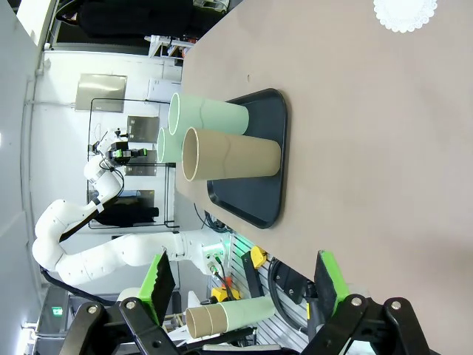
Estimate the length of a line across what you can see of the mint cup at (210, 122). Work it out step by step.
True span ~ 17.0 cm
Edge pixels: (169, 115), (246, 128)
Span in the image = sqrt((246 - 169)**2 + (128 - 115)**2) = 78 px
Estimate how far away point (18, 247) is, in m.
2.714
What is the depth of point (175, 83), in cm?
407.0
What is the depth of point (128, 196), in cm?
400.8
